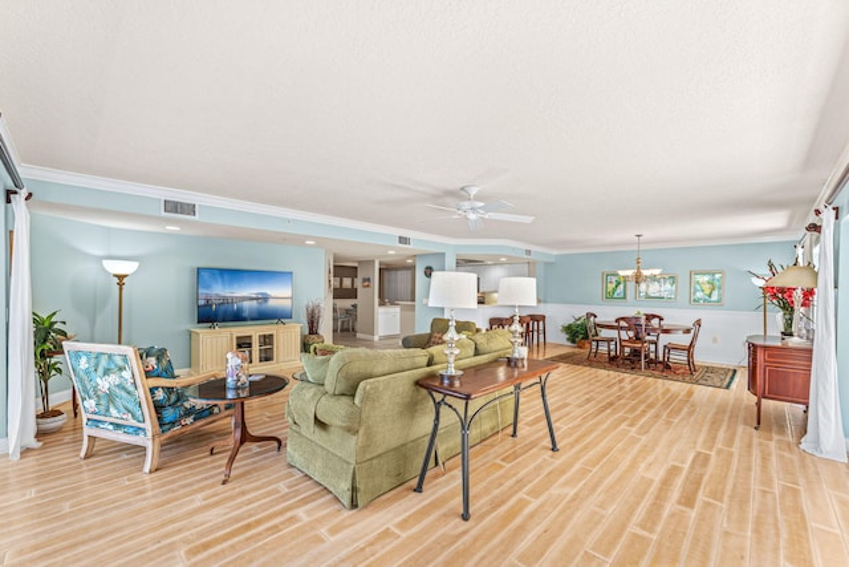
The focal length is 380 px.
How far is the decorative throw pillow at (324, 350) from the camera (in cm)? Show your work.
Edges: (309, 348), (344, 348)
Physical size ≈ 33.8 cm
Size in pixels = 344 - 309 = 35 px
Depth = focal length * physical size / size in pixels = 380 * 33.8 / 35 = 367.0 cm
